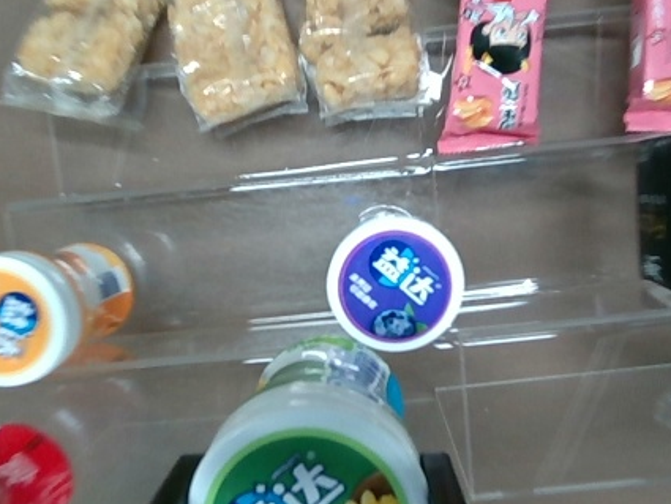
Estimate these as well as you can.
I'd like to know the distance between the surface at 480,225 and the surface at 572,182. Use cm. Leave out the unit.
Answer:
6.7
Relative to the camera, is the surface at 327,462 nearer than the surface at 480,225?
Answer:
Yes.
Please report the distance between the lens and the surface at 605,487. Use cm. Leave out the unit.
Answer:
40.8
Estimate how far from the lens the surface at 543,356 is. Use cm. Leave out the unit.
Answer:
40.6
Give the depth of the surface at 572,182 relative to the camera. Use cm. Leave out the unit.
Answer:
40.0
